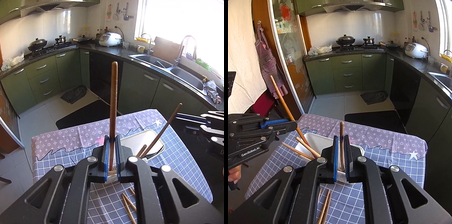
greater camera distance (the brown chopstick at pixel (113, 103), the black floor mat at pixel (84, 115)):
black floor mat
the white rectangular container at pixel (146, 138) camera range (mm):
224
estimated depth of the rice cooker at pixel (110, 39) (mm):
1207
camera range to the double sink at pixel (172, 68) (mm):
847
